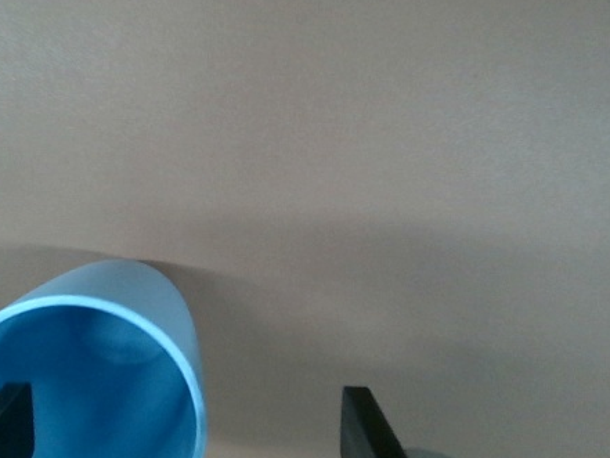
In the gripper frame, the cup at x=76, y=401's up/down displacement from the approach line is 1.2 in down.
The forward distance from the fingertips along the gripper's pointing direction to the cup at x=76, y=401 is 2.3 in.
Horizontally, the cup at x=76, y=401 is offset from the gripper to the left.
